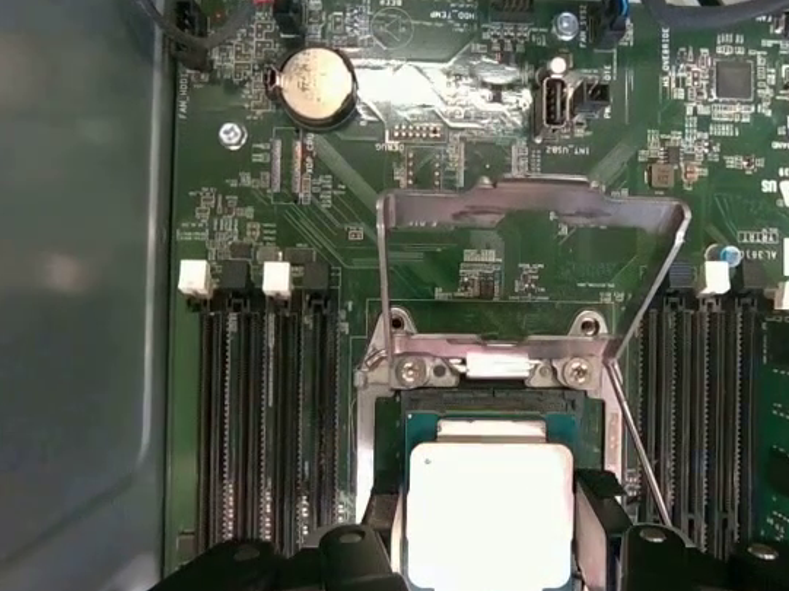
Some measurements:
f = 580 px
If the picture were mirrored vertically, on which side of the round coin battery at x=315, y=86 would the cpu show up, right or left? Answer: right
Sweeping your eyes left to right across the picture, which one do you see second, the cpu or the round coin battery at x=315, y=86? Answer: the cpu
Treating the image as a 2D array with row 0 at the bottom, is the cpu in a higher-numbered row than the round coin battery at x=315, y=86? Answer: no
